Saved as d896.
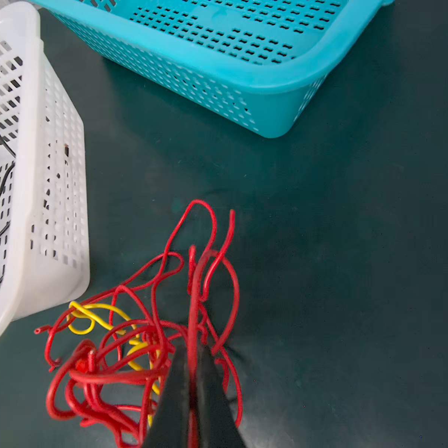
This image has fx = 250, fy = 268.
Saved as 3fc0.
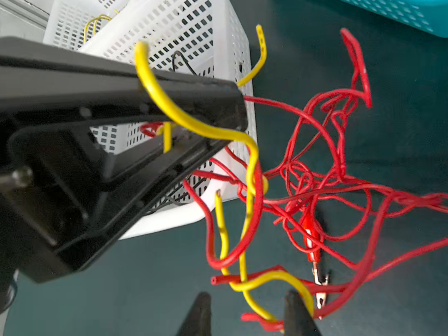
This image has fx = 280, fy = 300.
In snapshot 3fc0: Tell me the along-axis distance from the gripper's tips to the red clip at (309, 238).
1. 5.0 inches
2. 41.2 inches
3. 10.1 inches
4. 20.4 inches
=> 1
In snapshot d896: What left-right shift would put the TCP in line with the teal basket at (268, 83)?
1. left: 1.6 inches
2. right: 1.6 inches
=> 2
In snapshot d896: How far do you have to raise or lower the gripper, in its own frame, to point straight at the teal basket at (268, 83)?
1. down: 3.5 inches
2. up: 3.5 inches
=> 2
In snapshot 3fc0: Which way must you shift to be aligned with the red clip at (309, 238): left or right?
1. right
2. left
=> 1
